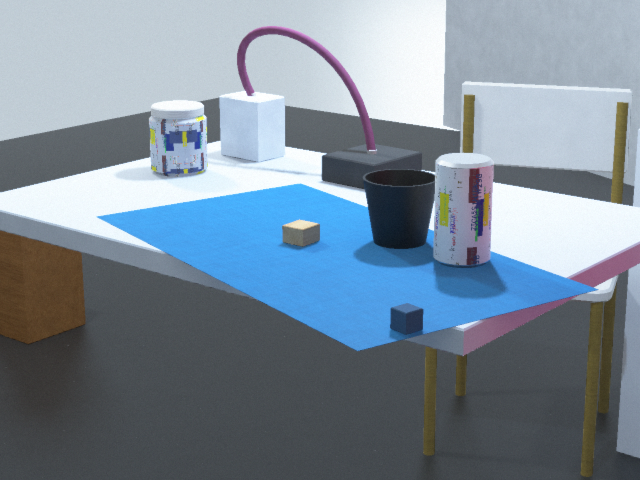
What's the depth of the cube at (406, 318) in this frame?
Looks like 4.1ft.
At what distance from the camera does the block at (300, 233) appear?
5.1ft.
Please tell me the depth of the jar at (178, 138) as seen from the camera.
6.2ft, roughly.
Is it the case that point (358, 186) is closer to the camera than the cup at (400, 206)? Return a boolean.
false
Checking: how far is point (415, 227) from my camera right now?
About 5.0ft.
Length of the straight line joining the cup at (400, 206) and the jar at (178, 138)?
Looks like 1.6ft.
